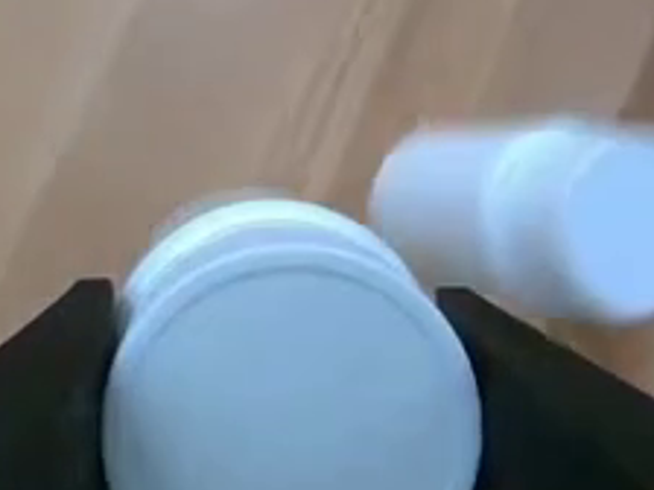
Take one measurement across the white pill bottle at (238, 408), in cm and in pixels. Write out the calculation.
Actual size ≈ 3.5 cm
Edge pixels: (106, 408), (480, 408)
Size in the image = 480 − 106 = 374 px
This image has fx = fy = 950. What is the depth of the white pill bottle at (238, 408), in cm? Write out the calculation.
Depth = focal length × actual size ÷ size in the image = 950 × 3.5 ÷ 374 = 8.9 cm
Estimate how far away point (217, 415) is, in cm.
8.6
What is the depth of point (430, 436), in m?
0.09
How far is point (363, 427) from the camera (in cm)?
8.6
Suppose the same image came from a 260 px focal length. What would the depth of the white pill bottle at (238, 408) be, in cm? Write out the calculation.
Depth = focal length × actual size ÷ size in the image = 260 × 3.5 ÷ 374 = 2.4 cm
